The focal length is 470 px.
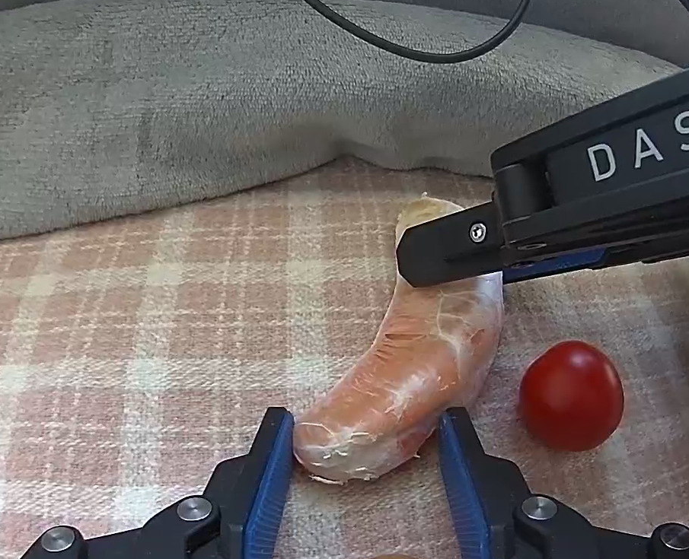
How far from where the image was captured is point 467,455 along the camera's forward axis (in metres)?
0.092

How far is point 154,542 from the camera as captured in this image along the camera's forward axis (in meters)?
0.065

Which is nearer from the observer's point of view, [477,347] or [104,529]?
[104,529]

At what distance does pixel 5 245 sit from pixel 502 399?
168 mm

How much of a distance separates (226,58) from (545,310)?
13.1 centimetres

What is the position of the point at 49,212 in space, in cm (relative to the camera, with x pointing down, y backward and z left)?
(-2.0, -11.5, 8.6)

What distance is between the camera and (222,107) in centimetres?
11.7

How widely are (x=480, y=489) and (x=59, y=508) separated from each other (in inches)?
3.86

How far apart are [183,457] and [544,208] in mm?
99

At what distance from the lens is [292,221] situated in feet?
0.520

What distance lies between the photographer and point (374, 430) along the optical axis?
0.101 meters

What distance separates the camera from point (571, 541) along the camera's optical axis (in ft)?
0.206

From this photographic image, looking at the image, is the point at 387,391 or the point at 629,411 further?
the point at 629,411

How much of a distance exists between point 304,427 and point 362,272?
59mm

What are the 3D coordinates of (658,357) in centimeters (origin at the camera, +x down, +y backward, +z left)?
(2.9, -14.9, -12.1)

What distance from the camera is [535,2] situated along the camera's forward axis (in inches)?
5.58

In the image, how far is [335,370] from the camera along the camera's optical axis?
0.126m

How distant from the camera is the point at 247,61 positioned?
0.116 meters

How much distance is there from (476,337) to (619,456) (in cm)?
6.4

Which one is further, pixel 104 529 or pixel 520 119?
pixel 520 119

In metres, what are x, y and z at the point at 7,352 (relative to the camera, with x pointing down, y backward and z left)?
(0.020, -0.112, 0.100)
